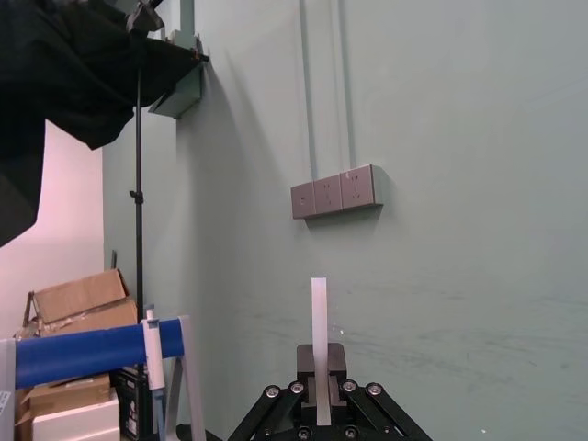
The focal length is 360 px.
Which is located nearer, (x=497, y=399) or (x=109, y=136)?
(x=497, y=399)

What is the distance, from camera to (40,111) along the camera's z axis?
1.052 metres

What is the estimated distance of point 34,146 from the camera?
1.089 meters

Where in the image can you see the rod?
(319, 322)

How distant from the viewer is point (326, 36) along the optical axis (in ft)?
3.021

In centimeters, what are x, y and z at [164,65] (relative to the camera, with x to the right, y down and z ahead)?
(-44.0, -53.3, 119.0)

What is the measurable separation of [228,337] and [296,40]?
96.0cm

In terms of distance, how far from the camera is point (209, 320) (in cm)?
133.9

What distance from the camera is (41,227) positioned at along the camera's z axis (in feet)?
7.025

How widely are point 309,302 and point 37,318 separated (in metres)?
1.331

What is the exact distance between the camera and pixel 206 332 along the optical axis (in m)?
1.355

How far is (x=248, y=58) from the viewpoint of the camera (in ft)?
3.871

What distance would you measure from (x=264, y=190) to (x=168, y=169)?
726 mm

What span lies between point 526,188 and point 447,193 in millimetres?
132

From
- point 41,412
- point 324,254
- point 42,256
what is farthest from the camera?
point 42,256

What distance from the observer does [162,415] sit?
65.3 centimetres

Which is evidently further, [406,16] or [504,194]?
[406,16]

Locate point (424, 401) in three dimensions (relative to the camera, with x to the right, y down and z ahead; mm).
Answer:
(251, 346, 708)
